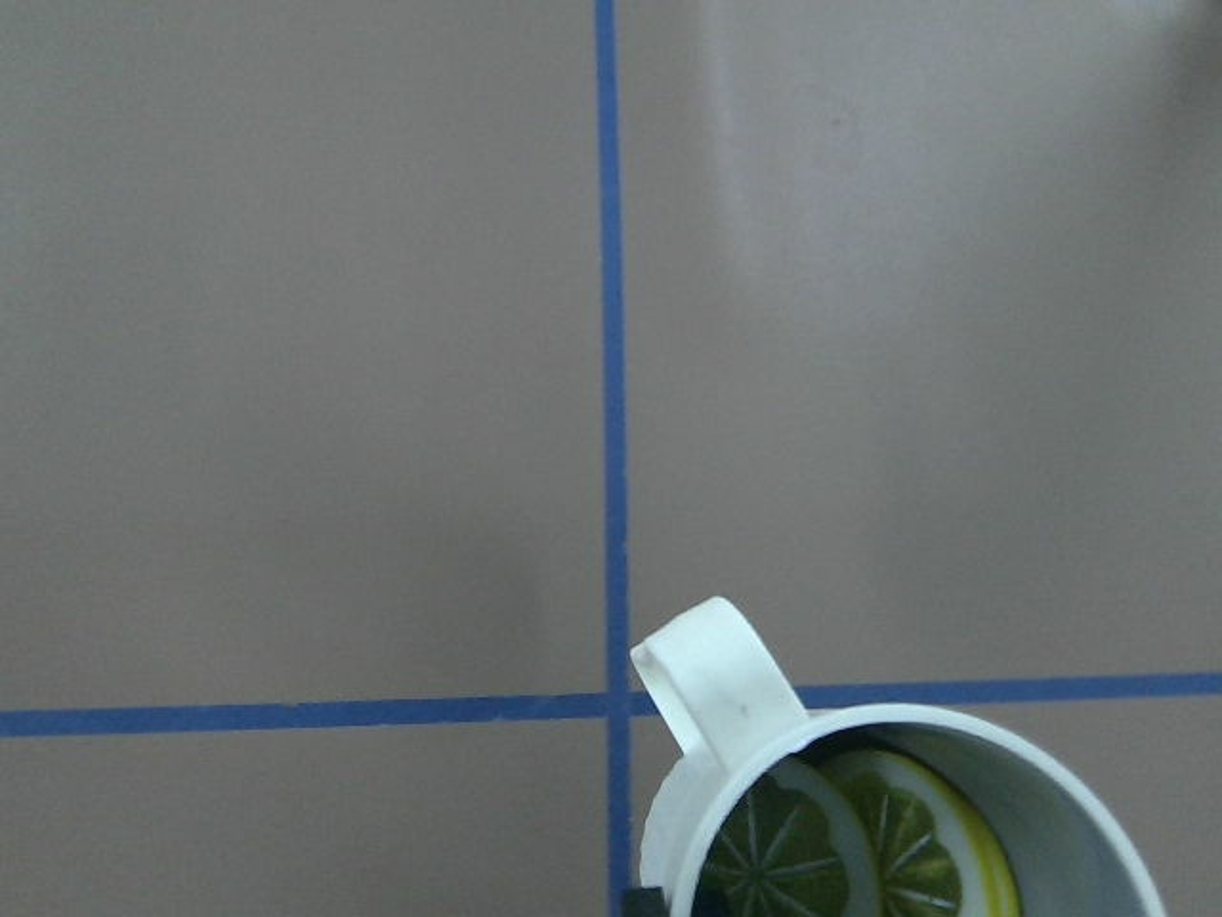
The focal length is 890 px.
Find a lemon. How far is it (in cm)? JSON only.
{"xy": [940, 858], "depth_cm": 21.4}
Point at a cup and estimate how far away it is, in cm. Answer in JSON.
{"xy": [736, 717], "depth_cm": 19.4}
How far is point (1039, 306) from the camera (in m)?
0.445
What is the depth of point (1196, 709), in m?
0.401
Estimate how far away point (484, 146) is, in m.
0.434
